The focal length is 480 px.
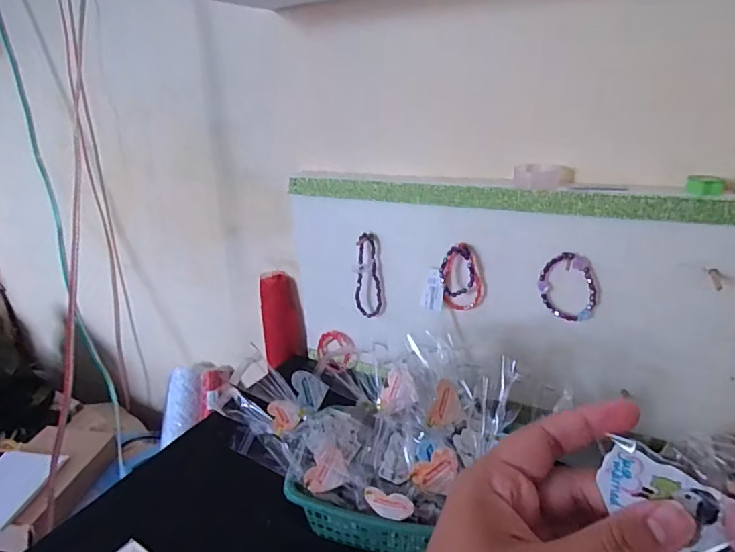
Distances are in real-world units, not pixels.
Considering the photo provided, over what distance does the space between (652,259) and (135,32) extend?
0.976 m

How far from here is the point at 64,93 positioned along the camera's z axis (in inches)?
39.27

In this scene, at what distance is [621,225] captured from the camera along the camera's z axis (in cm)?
51.6

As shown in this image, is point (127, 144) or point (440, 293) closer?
point (440, 293)

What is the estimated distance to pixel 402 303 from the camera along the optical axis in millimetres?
680

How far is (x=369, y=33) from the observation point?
2.695ft

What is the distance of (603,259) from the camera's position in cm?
53.6

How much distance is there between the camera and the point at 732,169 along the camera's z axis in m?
0.494

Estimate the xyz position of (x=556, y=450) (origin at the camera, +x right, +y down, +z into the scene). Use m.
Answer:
(0.090, 0.083, 0.228)

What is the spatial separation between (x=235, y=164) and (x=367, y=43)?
31.1cm

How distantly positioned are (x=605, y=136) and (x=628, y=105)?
0.038 m

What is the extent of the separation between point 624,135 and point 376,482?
0.450 metres

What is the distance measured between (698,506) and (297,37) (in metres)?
0.779

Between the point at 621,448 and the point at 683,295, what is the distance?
395mm

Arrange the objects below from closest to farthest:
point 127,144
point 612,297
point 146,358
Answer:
point 612,297
point 127,144
point 146,358

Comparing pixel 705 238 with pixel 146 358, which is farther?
pixel 146 358

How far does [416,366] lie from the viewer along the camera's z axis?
514mm

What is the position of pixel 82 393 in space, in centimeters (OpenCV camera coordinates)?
(-64.3, 26.5, 108.2)

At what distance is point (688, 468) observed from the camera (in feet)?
0.604

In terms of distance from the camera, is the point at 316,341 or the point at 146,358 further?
the point at 146,358

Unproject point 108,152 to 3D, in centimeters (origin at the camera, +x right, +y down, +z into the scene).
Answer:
(-50.4, -24.1, 93.6)

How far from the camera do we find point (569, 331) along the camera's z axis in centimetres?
58.1

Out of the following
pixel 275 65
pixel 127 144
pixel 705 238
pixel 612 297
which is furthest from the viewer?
pixel 127 144
